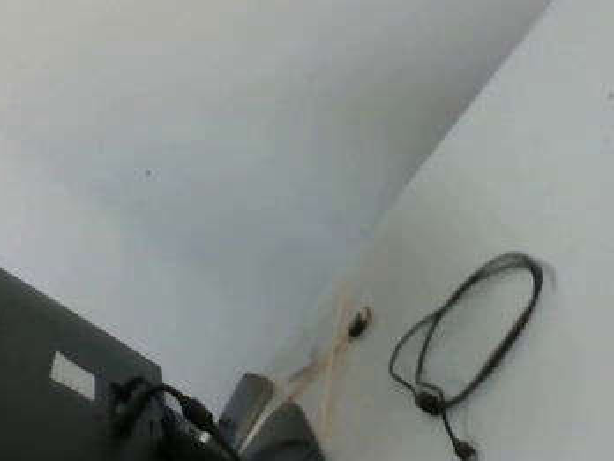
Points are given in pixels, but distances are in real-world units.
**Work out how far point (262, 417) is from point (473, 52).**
~21.0 in

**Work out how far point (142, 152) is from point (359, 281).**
~18.2 in

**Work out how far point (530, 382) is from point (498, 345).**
~2.6 in

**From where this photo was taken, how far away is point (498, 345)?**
~28.7 in

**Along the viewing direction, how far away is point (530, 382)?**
~26.2 in

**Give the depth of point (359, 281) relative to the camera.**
~41.8 in

